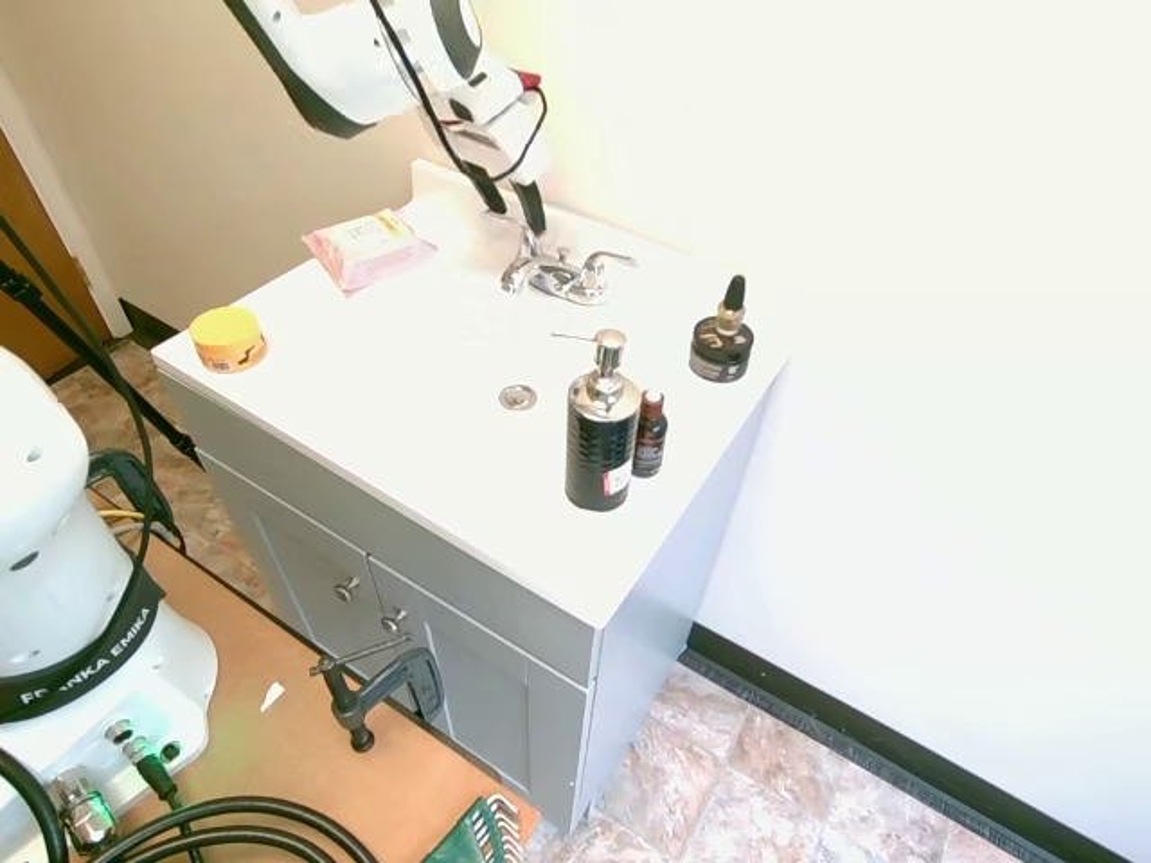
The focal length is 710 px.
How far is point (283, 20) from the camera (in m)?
0.560
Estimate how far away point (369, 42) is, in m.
0.605
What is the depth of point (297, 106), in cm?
63.6
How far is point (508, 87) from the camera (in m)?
0.711
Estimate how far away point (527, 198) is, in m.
0.825
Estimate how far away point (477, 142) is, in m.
0.788
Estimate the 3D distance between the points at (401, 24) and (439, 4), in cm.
3.6
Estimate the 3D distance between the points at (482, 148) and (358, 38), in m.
0.201
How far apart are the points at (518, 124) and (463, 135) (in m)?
0.104
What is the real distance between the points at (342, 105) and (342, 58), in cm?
3.9
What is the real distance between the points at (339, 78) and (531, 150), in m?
0.206
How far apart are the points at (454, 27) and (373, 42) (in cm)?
7.0
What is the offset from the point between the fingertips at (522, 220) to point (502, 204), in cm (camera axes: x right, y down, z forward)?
-2.7, -2.7, 1.8
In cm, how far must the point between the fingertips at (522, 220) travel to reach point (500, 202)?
4.3
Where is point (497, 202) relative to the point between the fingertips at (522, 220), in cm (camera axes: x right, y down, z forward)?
-3.4, -2.7, 1.2
